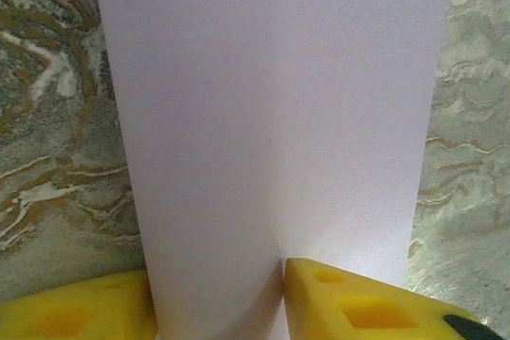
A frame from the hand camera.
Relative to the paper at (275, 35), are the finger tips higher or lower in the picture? In the picture, the finger tips appear lower than the paper at (275, 35).
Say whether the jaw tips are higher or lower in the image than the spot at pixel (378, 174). The jaw tips are lower in the image.
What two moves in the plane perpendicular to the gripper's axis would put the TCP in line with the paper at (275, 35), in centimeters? Move the gripper 1.2 centimeters right and 5.8 centimeters up.
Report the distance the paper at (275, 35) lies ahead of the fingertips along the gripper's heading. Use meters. 0.009 meters from the fingertips.
